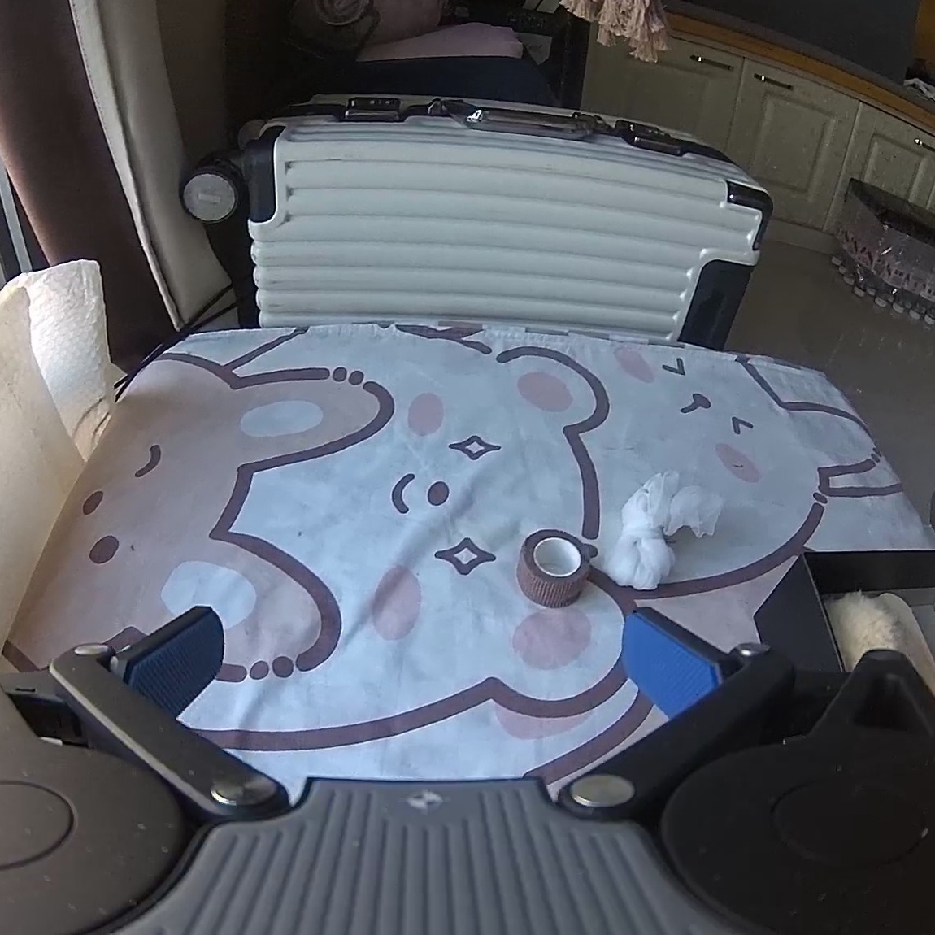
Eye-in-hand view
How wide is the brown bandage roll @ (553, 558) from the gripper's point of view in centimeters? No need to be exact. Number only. 4
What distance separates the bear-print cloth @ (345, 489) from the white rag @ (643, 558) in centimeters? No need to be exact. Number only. 21
